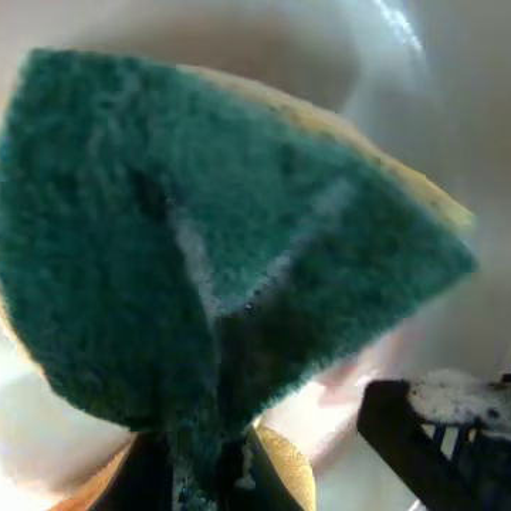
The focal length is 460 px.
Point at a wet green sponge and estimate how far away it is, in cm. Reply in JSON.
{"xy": [213, 250], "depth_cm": 7.4}
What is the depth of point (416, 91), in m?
0.109
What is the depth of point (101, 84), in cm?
7.0
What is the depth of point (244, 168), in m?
0.073
